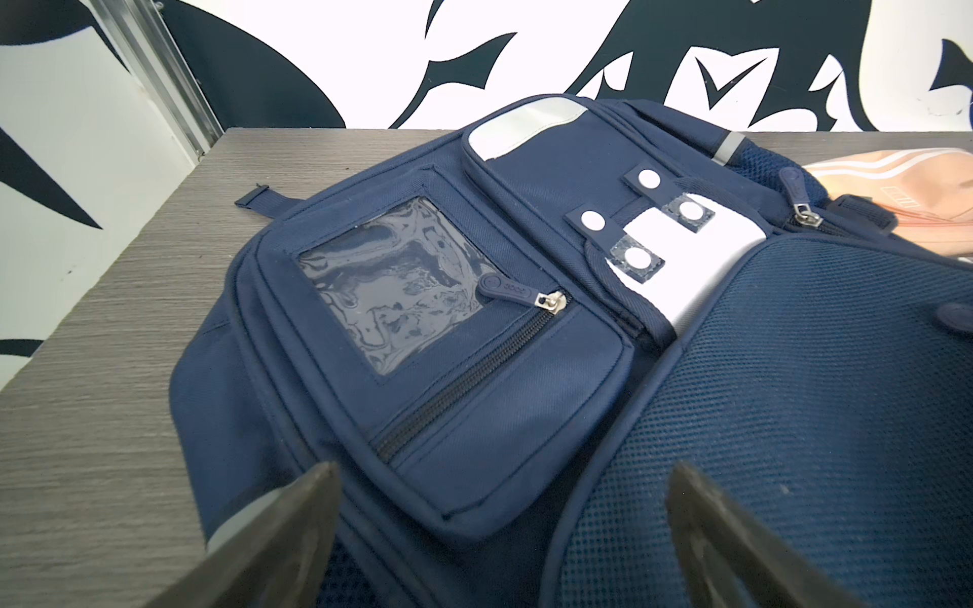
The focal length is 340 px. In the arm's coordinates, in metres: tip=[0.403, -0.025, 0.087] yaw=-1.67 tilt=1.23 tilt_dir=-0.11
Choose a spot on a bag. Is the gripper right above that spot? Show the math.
Bag: at (451, 311)
Spot straight below the gripper: (492, 513)
Gap right in the picture: about -0.020 m
Gap up in the picture: about 0.081 m
Picture right, in the arm's axes = (cos(yaw), sin(yaw)) = (cos(-1.67), sin(-1.67)) = (-0.099, -0.995)
Picture up, in the arm's axes = (-sin(yaw), cos(yaw)) = (0.995, -0.099)
Move = gap right * picture right + gap up * picture up = -0.020 * (-0.099, -0.995) + 0.081 * (0.995, -0.099) = (0.083, 0.012) m
New position = tip + move = (0.403, -0.025) + (0.083, 0.012) = (0.486, -0.013) m
Distance to move = sqrt(0.083^2 + 0.012^2) = 0.084 m
Lined up (within 0.02 m)? 0.084 >= 0.02, so no
